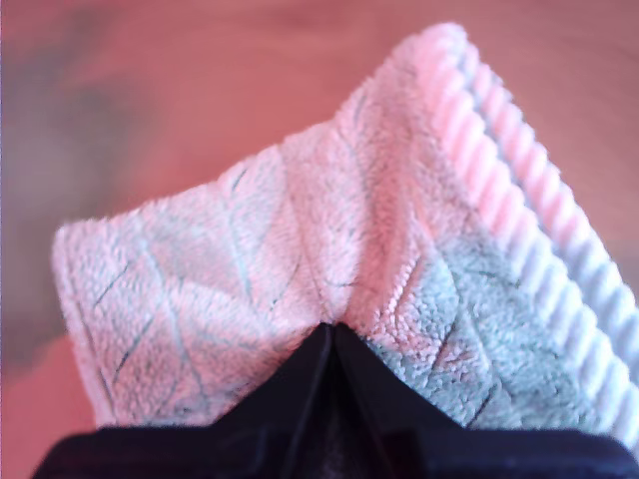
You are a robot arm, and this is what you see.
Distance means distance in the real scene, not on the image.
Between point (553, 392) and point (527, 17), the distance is eleven centimetres.
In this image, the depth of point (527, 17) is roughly thirteen centimetres.
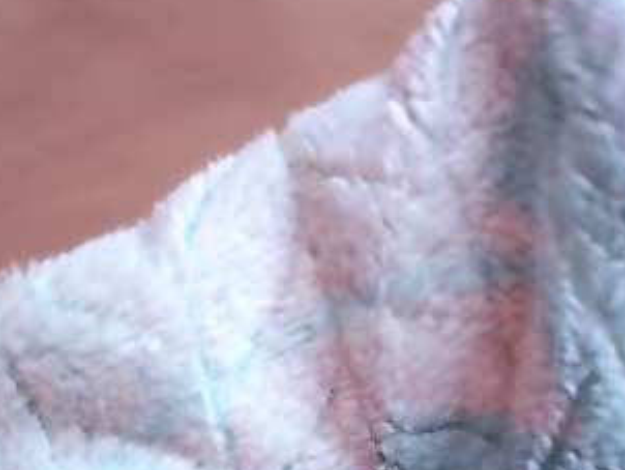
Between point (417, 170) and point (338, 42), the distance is four centimetres.
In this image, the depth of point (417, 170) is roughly eleven centimetres.
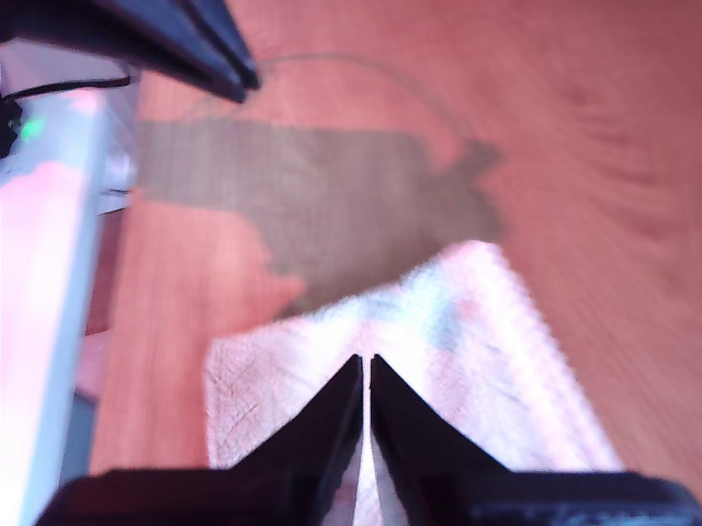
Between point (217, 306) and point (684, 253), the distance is twenty-two centimetres.
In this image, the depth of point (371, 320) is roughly twenty-two centimetres.
